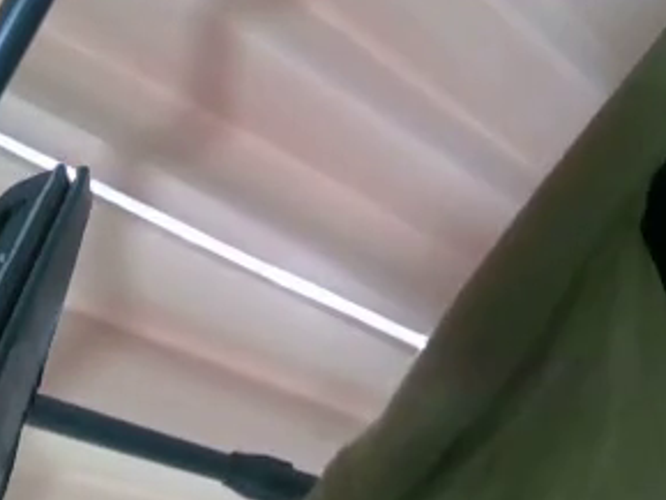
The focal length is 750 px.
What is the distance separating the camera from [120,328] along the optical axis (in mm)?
768

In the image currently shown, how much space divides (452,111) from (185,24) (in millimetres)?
353

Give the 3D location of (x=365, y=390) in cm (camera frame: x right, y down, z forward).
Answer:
(4.0, 17.8, 97.5)

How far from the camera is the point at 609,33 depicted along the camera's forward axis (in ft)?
3.302

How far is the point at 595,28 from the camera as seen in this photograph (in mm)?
988

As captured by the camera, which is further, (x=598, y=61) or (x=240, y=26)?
(x=598, y=61)

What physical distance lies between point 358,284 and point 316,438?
21.6 centimetres

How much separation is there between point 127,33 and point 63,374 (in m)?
0.332

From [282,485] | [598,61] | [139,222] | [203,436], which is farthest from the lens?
[598,61]

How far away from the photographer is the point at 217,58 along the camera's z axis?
0.720m

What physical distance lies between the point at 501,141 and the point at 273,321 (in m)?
0.371

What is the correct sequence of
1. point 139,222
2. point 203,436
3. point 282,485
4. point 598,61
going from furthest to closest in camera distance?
point 598,61 > point 203,436 > point 139,222 > point 282,485

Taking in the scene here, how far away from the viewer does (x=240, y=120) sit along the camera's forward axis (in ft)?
2.499

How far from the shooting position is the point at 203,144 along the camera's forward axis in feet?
2.432

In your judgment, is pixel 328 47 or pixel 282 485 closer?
pixel 282 485

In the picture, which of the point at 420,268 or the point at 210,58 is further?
the point at 420,268

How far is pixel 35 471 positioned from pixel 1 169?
31.5 cm

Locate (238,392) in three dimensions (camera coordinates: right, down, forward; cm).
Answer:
(-10.9, 16.4, 87.6)

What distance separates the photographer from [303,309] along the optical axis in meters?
0.853

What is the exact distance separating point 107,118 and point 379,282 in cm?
38.0

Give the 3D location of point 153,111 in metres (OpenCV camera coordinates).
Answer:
(-0.169, -0.130, 0.702)

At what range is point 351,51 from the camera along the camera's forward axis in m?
0.801

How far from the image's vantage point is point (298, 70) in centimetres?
76.5
